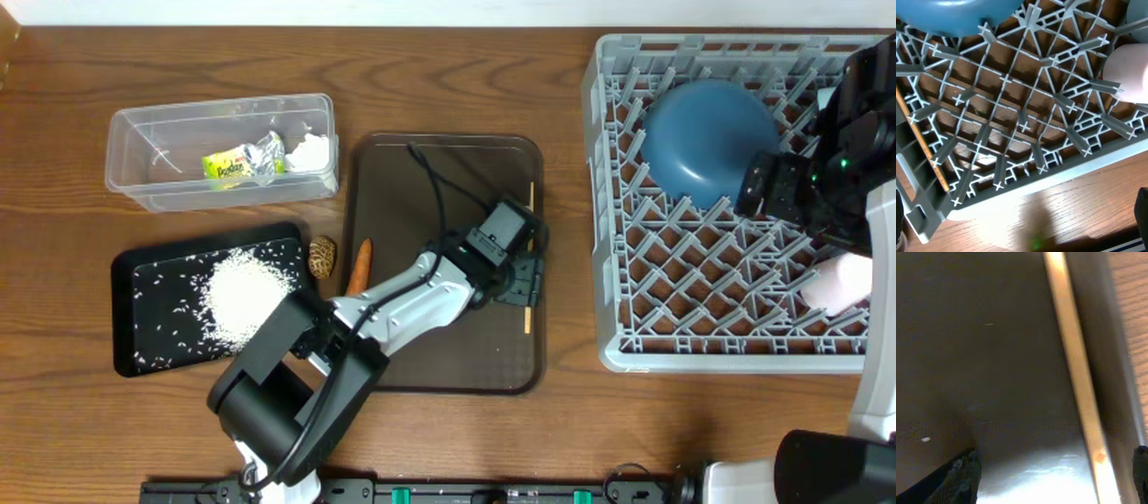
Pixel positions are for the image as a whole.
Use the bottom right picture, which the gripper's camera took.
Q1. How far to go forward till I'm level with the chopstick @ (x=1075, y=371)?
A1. About 2.7 centimeters.

